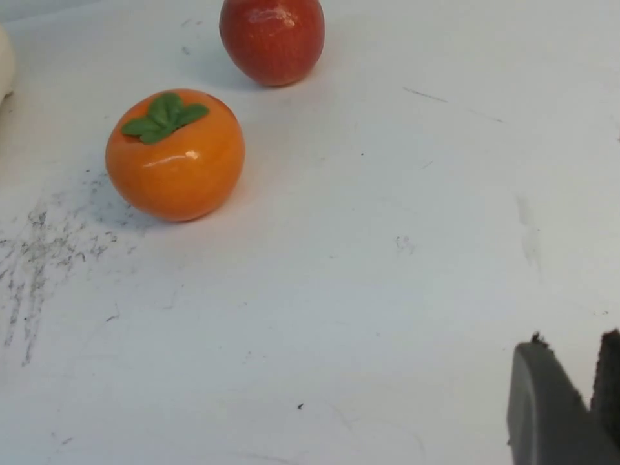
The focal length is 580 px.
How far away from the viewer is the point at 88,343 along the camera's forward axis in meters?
0.317

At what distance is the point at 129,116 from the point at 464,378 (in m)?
0.251

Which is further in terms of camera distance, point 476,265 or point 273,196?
point 273,196

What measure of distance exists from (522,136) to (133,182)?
238 millimetres

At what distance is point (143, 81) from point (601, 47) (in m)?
0.376

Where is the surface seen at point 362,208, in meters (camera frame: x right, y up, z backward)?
(0.031, 0.014, -0.347)

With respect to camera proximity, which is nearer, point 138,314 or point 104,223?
point 138,314

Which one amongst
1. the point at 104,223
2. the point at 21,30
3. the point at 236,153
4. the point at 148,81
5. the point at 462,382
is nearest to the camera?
the point at 462,382

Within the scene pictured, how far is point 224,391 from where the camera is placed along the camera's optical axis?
0.903 ft

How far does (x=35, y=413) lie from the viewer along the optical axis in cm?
29.1

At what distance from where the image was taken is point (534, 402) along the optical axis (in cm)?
8.7

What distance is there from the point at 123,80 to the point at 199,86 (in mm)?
84

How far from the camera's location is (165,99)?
0.366 meters

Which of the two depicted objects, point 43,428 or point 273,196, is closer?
point 43,428

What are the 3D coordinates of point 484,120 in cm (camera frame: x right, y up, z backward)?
(11.6, 7.5, -38.6)

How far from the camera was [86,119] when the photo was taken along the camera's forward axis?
0.502m

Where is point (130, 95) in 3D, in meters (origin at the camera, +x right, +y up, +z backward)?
(-0.154, 0.118, -0.519)

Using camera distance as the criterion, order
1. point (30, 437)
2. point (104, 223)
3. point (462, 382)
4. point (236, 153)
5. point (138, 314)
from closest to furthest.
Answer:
point (462, 382), point (30, 437), point (138, 314), point (236, 153), point (104, 223)

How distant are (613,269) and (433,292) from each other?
86 millimetres

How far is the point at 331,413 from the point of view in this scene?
0.835ft

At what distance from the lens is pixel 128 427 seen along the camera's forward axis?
27.3cm

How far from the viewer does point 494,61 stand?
438 mm

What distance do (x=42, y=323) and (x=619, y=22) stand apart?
45.0cm
